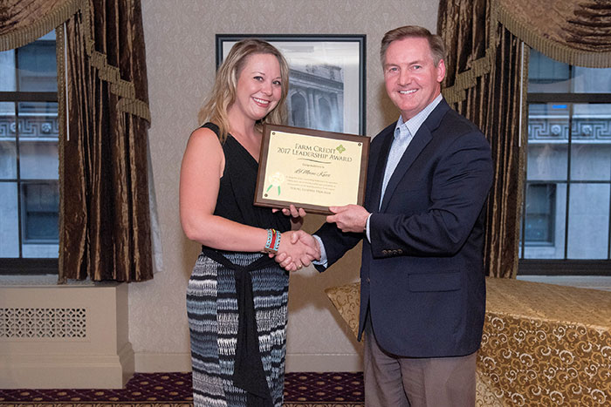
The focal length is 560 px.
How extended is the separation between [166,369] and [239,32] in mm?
2546

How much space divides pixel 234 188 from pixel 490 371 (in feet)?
5.36

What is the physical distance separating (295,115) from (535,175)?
6.19ft

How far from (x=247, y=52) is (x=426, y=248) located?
39.9 inches

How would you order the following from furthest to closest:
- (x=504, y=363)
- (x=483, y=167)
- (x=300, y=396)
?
1. (x=300, y=396)
2. (x=504, y=363)
3. (x=483, y=167)

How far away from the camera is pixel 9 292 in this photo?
387cm

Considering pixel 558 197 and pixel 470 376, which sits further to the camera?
pixel 558 197

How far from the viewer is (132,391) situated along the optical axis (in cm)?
381

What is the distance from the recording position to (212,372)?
6.77ft

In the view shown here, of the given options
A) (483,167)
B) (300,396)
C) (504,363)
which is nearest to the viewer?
(483,167)

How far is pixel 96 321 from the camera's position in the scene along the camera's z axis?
12.8 feet

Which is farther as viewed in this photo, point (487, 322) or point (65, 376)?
point (65, 376)

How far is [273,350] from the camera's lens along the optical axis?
2.16 m

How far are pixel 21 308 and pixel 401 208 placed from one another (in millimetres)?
3070

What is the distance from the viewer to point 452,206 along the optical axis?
6.15 ft

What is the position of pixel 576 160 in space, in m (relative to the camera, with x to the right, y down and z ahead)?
(2.05, -0.32, 4.22)

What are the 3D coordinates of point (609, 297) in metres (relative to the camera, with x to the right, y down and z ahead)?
(1.75, 0.54, 3.21)

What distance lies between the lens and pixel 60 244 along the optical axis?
3.88m

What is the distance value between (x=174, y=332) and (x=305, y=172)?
2493mm

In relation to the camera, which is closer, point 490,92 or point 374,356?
point 374,356

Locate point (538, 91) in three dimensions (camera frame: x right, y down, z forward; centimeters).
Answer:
(174, -84, 416)

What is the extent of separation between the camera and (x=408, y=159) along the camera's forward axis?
198cm

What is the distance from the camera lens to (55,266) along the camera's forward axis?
166 inches
